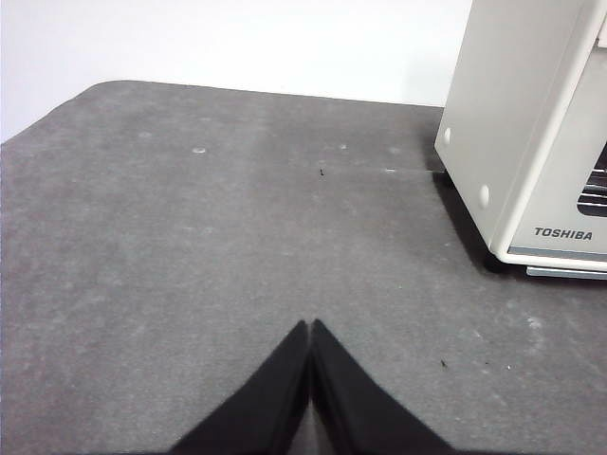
Of the point at (562, 262) and the point at (84, 55), nearest the camera position is the point at (562, 262).
Of the point at (545, 254) and the point at (397, 61), nearest the camera position is the point at (545, 254).
Of the point at (368, 84) and the point at (272, 318), nearest the camera position is the point at (272, 318).
The point at (574, 163) is at a depth of 10.7 in.
The distance of the point at (562, 262) from the point at (84, 55) is about 27.4 in.
In the real scene, the point at (574, 163) and the point at (397, 61) are separated by 18.1 in, point to point.
The segment joining the point at (545, 254) and the point at (272, 318) has a length of 7.9 in.
